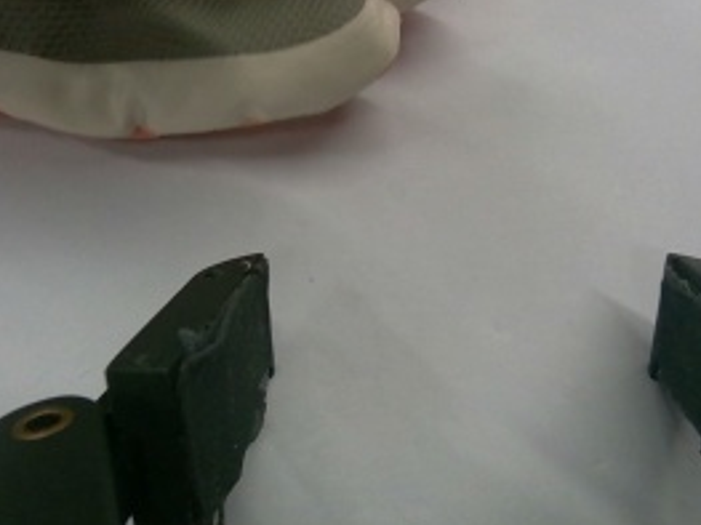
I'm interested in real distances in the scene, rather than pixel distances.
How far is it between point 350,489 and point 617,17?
0.486ft

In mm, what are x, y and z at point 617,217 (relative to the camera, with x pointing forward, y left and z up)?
(129, -62, 11)

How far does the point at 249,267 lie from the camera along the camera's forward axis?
0.304 feet

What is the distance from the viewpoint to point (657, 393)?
0.325 feet

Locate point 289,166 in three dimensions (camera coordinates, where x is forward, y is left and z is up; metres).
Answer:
(0.142, 0.014, 0.023)

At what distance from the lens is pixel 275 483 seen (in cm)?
10.3

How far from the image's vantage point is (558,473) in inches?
4.11

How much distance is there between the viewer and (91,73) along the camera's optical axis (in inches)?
4.81

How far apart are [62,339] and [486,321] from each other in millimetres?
82

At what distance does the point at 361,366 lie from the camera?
117 millimetres

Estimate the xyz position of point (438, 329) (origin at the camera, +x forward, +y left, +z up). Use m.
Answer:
(0.120, -0.019, -0.014)

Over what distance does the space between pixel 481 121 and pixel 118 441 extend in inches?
4.46

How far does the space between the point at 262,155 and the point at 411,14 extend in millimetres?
64

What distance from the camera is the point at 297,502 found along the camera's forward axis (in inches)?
4.18

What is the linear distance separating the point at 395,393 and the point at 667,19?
0.14 metres

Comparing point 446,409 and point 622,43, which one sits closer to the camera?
point 446,409

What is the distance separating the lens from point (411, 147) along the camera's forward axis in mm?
143

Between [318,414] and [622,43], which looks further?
[622,43]

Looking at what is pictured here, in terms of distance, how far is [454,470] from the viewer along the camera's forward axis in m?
0.11

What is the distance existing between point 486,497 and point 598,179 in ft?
0.26
